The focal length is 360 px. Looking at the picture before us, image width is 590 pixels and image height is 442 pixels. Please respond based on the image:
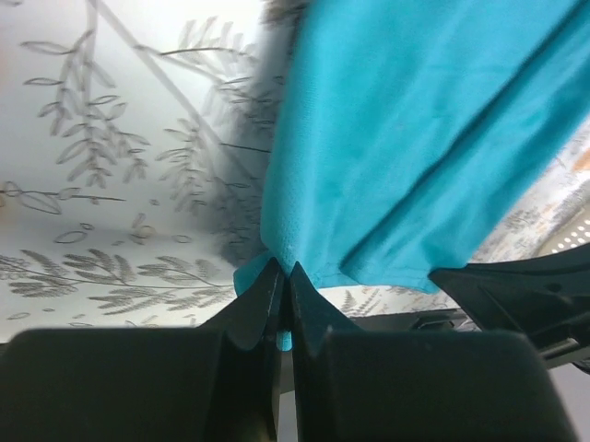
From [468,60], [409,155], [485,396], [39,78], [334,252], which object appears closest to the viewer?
[485,396]

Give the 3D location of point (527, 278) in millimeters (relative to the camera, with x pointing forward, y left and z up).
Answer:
(262, -176, -40)

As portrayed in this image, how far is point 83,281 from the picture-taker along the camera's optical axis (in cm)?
13.4

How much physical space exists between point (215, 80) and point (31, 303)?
0.336ft

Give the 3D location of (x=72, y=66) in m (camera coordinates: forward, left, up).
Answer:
(0.086, 0.052, 0.038)

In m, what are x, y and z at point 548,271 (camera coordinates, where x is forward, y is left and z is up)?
(0.262, -0.192, -0.034)

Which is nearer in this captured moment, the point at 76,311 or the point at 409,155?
the point at 76,311

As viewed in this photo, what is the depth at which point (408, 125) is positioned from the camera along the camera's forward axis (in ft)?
0.542

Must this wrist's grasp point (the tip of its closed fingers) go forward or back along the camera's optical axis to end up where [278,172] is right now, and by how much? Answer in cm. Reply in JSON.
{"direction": "back", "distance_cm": 1.8}

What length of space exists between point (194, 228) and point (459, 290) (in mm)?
227

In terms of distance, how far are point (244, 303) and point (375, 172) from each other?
0.353 feet

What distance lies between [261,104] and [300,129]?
0.016m

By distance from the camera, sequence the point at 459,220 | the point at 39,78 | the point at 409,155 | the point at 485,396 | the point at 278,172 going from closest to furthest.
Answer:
the point at 485,396, the point at 39,78, the point at 278,172, the point at 409,155, the point at 459,220

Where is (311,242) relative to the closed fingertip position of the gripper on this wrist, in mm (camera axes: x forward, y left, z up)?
(31, -13, 9)

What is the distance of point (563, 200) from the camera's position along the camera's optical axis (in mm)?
413

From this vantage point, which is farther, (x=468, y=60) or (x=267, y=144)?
(x=468, y=60)

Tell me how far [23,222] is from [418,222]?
198 mm

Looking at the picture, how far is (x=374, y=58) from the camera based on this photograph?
0.128 meters

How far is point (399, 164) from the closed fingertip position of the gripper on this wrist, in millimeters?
82

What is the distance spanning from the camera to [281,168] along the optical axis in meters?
0.131

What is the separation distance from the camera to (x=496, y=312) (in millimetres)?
280

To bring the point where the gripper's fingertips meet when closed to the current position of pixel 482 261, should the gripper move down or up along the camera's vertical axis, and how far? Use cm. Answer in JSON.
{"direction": "down", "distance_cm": 2.6}

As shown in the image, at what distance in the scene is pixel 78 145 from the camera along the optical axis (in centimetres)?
9.9

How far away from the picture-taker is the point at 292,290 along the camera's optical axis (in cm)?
10.7

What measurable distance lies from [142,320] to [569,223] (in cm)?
58.7

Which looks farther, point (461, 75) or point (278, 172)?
point (461, 75)

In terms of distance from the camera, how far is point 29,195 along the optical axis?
0.102 m
